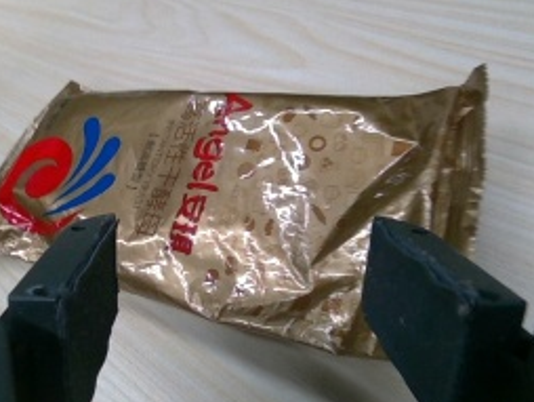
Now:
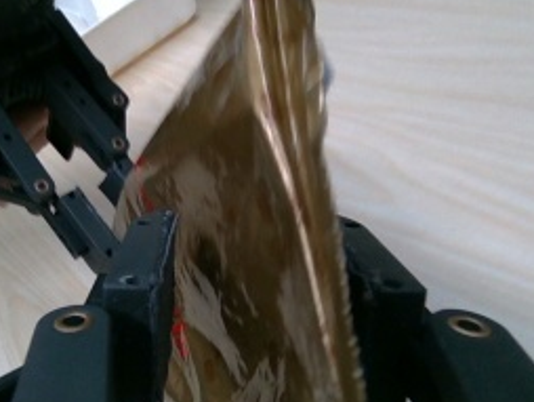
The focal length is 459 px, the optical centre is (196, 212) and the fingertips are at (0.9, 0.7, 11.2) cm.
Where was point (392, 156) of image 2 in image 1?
[302, 22]
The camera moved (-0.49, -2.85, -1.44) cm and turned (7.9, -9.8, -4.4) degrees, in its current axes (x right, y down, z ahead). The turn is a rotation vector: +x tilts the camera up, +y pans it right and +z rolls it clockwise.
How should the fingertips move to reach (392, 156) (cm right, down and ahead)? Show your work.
In image 1: (302, 22)
Lens distortion: small
With the camera's turn undone = (302, 22) rotated by (-7.9, 9.8, 4.4) degrees = (394, 96)
Parallax in y = 96 - 156 = -60 px
Pixels from centre = 96 - 212 = -116 px
Depth = (focal length · move down - pixels from centre · move ahead) / parallax = (459 · (-2.85) - (-116) · (-1.44)) / (-60) = (-1308.15 - 167.04) / (-60) = -1475.19 / (-60) = 24.6 cm
Right of the camera = (x - centre x) · depth / focal length = (392 - 196) · 24.6 / 459 = 10.5 cm
Down from the camera = (y - centre y) · depth / focal length = (156 - 212) · 24.6 / 459 = -3.0 cm
From the fingertips = (right, down, depth) - fingertips = (10.5, -3.0, 24.6) - (0.9, 0.7, 11.2) = (9.6, -3.7, 13.4) cm
Between the fingers? no
